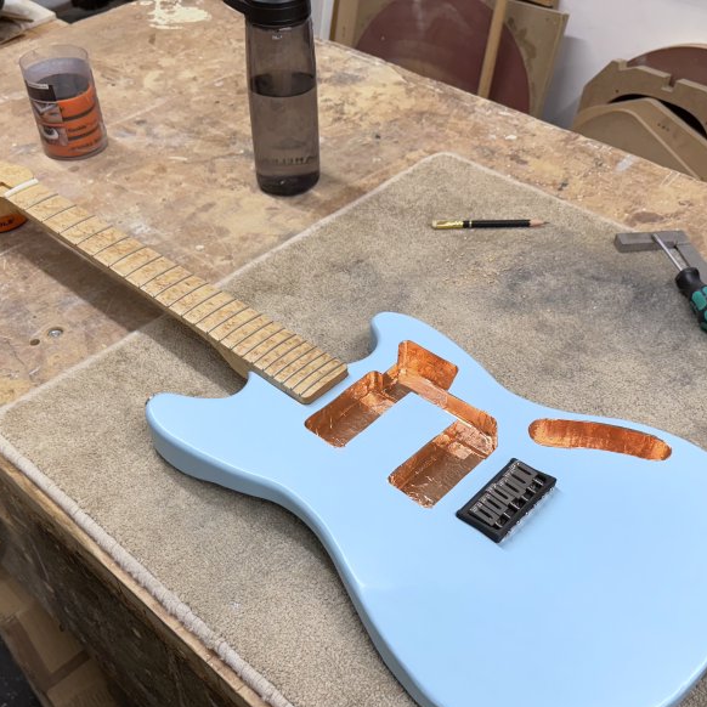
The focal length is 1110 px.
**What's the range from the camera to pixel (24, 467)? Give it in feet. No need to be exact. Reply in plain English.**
The depth is 4 ft.

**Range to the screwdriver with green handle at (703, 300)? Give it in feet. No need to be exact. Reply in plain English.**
It's about 4 ft away.

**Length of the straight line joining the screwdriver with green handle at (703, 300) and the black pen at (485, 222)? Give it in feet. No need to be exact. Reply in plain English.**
1 ft or so.

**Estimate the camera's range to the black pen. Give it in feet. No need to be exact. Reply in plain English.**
Maybe 4 ft.

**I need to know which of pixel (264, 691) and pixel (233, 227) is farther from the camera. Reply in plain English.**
That's pixel (233, 227).

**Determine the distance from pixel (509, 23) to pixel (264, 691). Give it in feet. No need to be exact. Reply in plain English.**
It comes to 5 ft.

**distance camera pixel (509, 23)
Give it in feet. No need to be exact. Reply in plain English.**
About 7 ft.

